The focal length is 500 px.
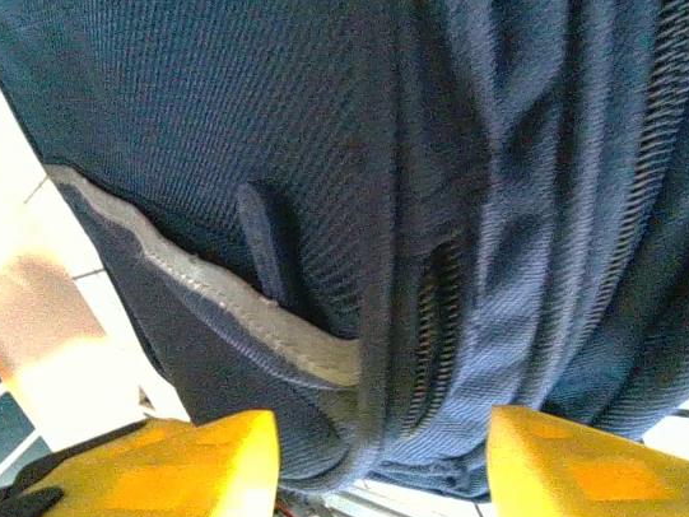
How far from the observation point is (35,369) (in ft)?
2.161

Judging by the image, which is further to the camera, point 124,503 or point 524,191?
point 524,191

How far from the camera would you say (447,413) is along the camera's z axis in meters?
0.114

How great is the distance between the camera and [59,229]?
0.547 m

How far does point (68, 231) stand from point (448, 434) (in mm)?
516

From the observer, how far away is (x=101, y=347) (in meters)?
0.707

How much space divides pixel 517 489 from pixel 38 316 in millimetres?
727

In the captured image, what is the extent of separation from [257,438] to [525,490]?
4.1 cm

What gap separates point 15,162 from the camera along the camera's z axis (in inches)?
20.74

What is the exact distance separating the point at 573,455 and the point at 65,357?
29.02 inches

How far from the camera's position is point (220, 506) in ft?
0.209

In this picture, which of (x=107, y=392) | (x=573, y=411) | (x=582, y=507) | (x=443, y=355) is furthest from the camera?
(x=107, y=392)

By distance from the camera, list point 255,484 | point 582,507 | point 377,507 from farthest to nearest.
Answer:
point 377,507, point 255,484, point 582,507

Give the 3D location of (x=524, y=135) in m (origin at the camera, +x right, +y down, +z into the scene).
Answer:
(0.031, -0.021, 0.084)

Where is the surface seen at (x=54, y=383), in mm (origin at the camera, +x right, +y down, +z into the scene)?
(-377, 163, 670)

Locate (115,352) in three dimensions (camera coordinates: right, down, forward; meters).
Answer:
(-0.297, 0.121, 0.667)

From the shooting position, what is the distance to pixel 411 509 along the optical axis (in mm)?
319

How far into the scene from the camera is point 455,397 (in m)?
0.111

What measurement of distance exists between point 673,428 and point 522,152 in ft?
0.433

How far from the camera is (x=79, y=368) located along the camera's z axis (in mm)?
690

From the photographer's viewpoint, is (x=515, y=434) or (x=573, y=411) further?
(x=573, y=411)

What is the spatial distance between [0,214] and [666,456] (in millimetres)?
754
